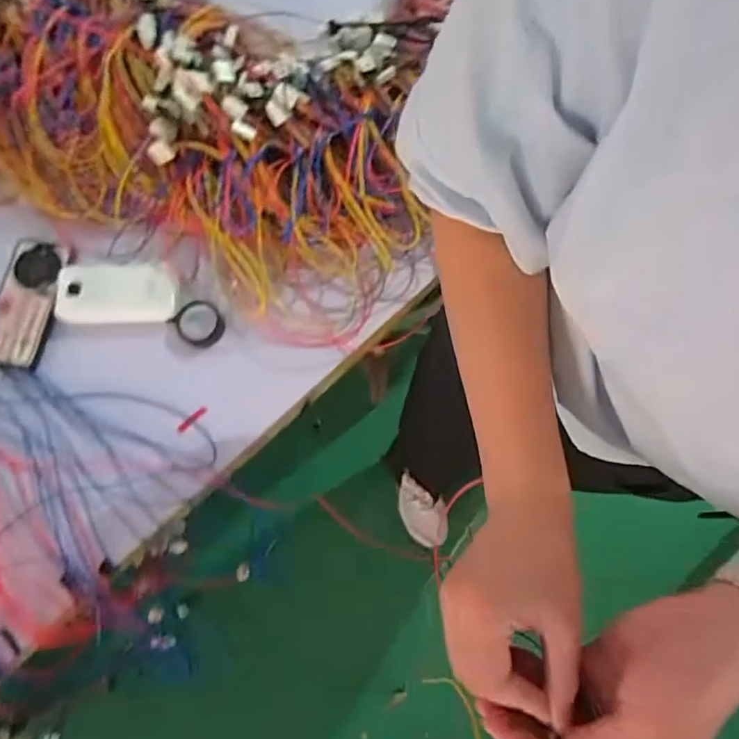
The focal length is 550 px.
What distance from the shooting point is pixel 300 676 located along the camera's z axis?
1219mm

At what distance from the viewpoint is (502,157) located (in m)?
0.274

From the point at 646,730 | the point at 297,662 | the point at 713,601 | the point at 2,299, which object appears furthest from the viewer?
the point at 297,662

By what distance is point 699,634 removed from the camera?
0.938ft

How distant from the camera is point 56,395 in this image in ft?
2.078

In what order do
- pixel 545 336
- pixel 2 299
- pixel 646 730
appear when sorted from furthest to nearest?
pixel 2 299 → pixel 545 336 → pixel 646 730

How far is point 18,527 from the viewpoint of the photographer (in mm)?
576

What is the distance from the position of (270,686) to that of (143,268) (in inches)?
39.72

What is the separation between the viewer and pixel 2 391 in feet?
2.068

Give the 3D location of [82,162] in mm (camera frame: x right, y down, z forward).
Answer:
(-348, -249, 663)

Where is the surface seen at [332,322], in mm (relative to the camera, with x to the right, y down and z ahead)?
(-46, -56, 662)

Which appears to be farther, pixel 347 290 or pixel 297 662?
pixel 297 662

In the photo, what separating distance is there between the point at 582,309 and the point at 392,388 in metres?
1.098

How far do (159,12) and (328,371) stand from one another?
1.570 ft

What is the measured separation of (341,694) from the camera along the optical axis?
121.9cm

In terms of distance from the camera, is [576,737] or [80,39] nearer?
[576,737]

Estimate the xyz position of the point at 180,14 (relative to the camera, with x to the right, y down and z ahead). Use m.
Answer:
(-0.236, -0.439, 0.692)

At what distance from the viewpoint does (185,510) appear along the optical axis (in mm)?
611

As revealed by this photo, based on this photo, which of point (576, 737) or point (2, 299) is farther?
point (2, 299)

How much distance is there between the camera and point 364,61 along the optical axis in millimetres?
671

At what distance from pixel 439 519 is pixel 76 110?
0.998m

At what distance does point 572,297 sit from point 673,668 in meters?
0.194

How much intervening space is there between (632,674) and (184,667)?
3.745ft
